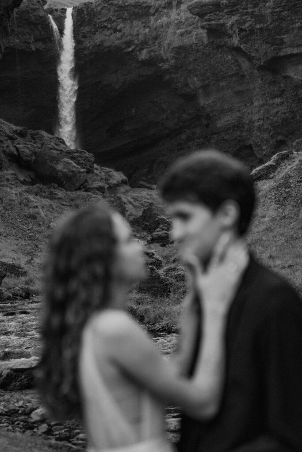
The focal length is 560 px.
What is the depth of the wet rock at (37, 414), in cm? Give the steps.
Endpoints: (30, 414), (47, 414)
Real size ~ 22.4 cm
Size in pixels = 47 - 30 = 17 px
Depth = focal length * real size / size in pixels = 560 * 22.4 / 17 = 737.9 cm
